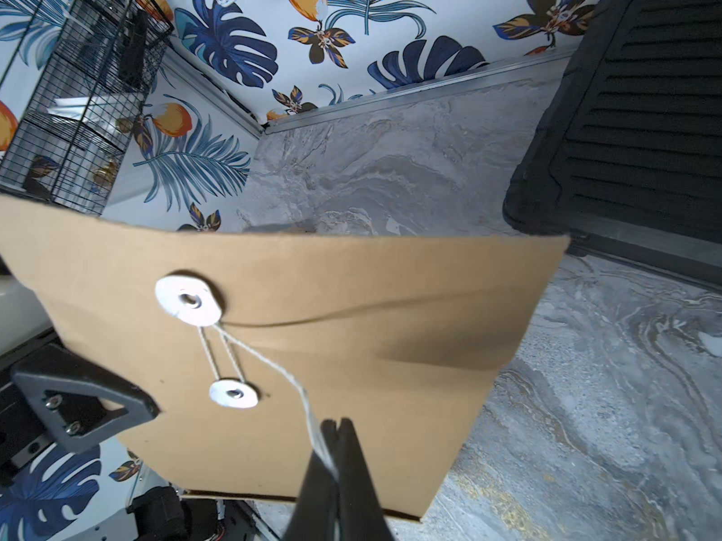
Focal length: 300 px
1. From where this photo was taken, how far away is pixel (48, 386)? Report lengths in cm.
approx. 15.7 cm
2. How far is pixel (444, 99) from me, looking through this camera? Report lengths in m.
approx. 0.521 m
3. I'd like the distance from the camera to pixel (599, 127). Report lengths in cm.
approx. 32.2 cm
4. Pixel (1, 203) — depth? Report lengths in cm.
approx. 11.1 cm
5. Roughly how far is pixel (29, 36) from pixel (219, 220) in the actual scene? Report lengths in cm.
approx. 44.3 cm
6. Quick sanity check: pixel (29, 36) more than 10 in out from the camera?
yes
